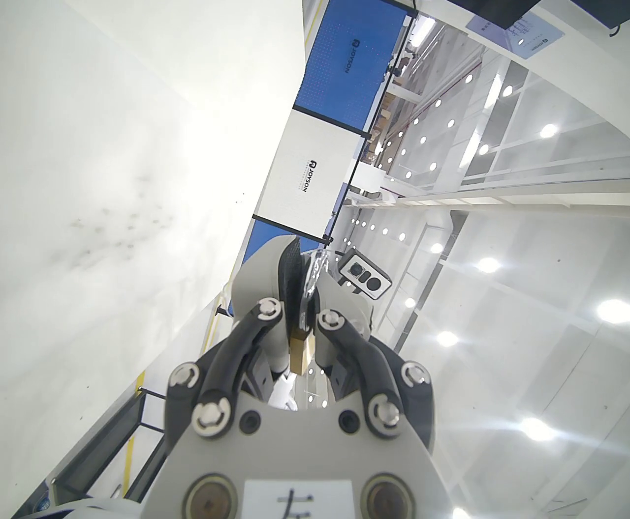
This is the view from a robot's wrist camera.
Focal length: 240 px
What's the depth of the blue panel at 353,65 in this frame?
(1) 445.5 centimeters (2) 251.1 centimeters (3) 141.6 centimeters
(2)
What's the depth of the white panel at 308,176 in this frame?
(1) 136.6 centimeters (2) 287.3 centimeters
(2)
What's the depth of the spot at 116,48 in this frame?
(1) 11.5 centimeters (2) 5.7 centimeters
(1)
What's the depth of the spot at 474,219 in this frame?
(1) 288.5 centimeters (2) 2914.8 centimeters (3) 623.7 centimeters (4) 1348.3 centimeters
(3)
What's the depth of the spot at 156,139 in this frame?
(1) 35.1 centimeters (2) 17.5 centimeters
(2)
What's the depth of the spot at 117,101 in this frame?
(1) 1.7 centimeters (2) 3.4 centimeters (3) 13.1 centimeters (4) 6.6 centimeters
(3)
